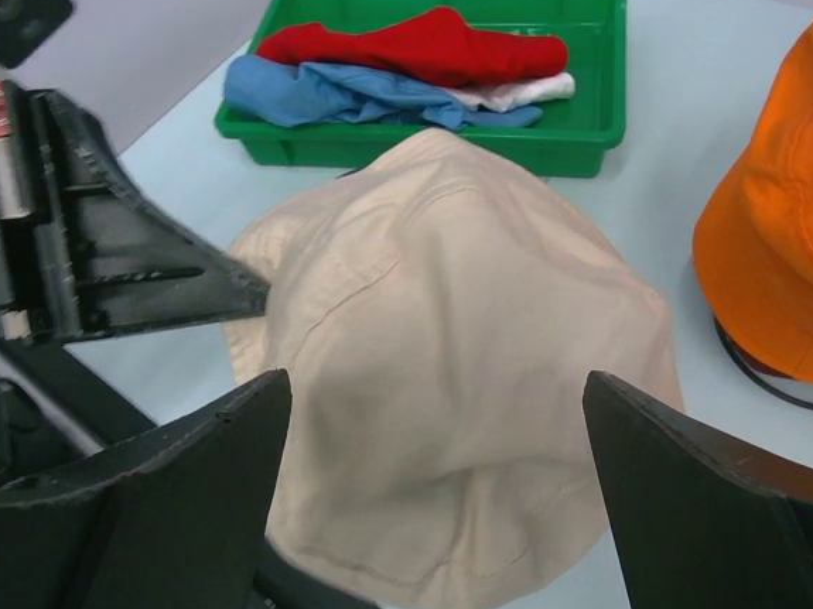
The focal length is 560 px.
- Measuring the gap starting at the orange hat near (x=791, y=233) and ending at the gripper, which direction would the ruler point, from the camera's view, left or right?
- Left.
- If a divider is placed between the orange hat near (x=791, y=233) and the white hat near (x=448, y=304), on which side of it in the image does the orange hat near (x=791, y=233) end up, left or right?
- Right.
